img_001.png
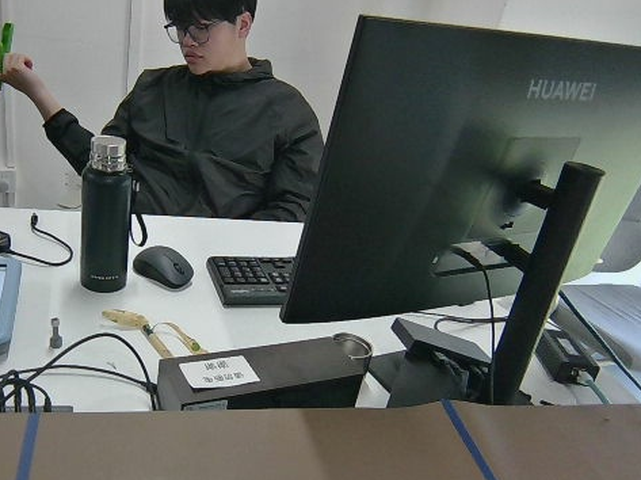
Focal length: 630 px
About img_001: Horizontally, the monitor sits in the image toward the right.
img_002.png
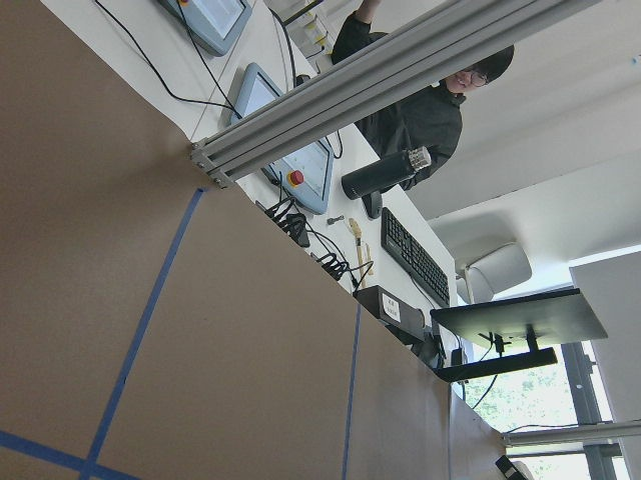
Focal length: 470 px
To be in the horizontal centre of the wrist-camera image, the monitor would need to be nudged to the right.
